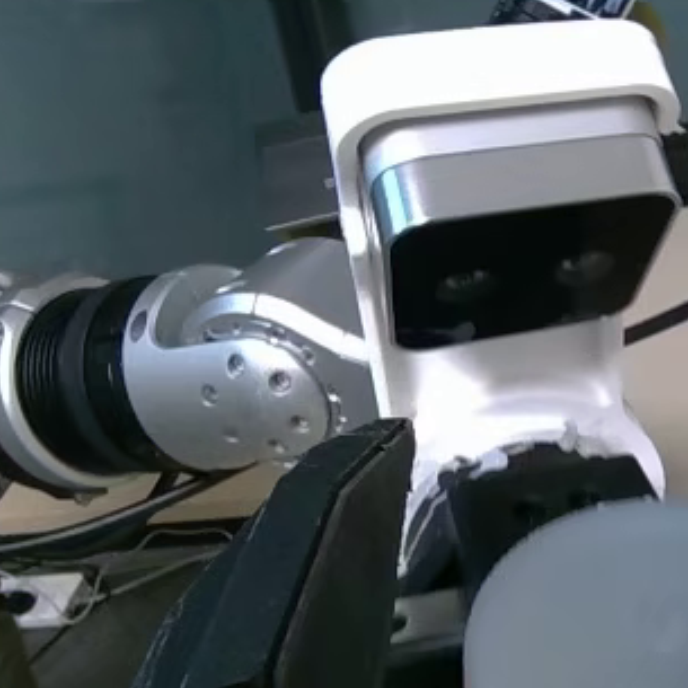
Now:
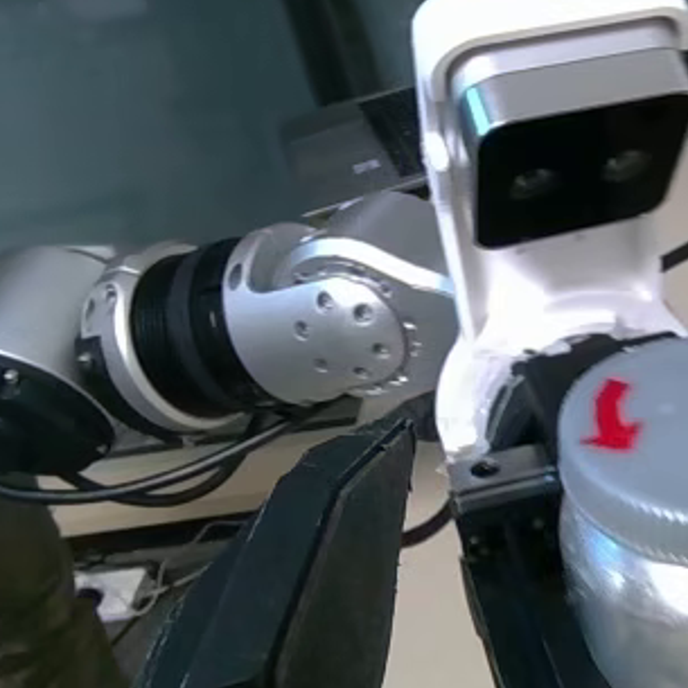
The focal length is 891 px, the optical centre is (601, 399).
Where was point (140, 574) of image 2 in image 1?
[77, 579]
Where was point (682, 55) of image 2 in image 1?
[660, 142]
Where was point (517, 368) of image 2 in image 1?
[444, 480]
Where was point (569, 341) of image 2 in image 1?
[507, 451]
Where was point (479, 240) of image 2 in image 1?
[398, 341]
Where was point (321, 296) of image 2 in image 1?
[233, 358]
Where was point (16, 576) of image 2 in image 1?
out of view
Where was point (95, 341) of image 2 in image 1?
out of view
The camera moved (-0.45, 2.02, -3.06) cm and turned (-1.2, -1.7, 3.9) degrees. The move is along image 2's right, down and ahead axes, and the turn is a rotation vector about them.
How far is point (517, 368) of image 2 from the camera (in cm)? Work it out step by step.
In image 1: (444, 480)
Lens distortion: small
Without the rotation = (444, 480) rotated by (1.2, 1.7, -3.9) degrees = (477, 470)
Disparity in y = 470 - 368 = 102 px
Pixels from centre = 470 - 399 = 71 px
Depth = (focal length * move down - pixels from centre * move ahead) / disparity = (891 * 2.02 - 71 * (-3.06)) / 102 = (1799.82 - (-217.26)) / 102 = 2017.08 / 102 = 19.8 cm
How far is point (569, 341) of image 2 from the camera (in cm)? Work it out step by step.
In image 1: (507, 451)
Lens distortion: small
Without the rotation = (507, 451) rotated by (1.2, 1.7, -3.9) degrees = (537, 438)
Disparity in y = 438 - 341 = 97 px
Pixels from centre = 438 - 399 = 39 px
Depth = (focal length * move down - pixels from centre * move ahead) / disparity = (891 * 2.02 - 39 * (-3.06)) / 97 = (1799.82 - (-119.34)) / 97 = 1919.16 / 97 = 19.8 cm
